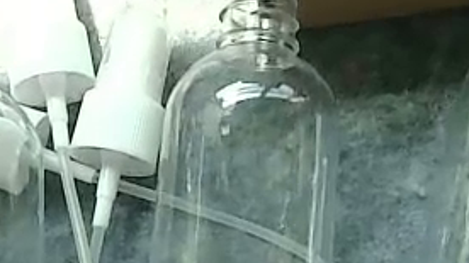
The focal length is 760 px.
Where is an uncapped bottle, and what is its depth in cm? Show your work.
Pixel: (235, 182)
Opposite edges: (154, 226), (333, 235)
Apparent size = √((333 − 154)² + (235 − 226)²) = 179 px
True size ≈ 4.7 cm
Distance from the camera = focal length × true size / apparent size = 760 × 4.7 / 179 = 20.0 cm
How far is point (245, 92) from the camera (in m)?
0.210
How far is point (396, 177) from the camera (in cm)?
20.0
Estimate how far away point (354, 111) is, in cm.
20.5
